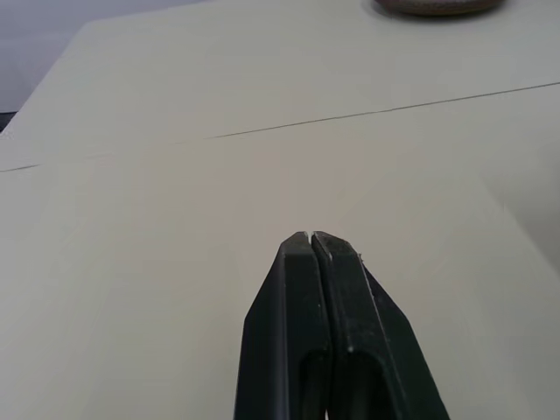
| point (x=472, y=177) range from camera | 23.6 centimetres. |
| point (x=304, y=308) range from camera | 6.2 centimetres. |
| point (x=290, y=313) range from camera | 6.1 centimetres. |
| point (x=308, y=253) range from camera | 7.4 centimetres. |
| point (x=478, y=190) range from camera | 22.8 centimetres. |
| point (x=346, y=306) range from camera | 6.2 centimetres. |
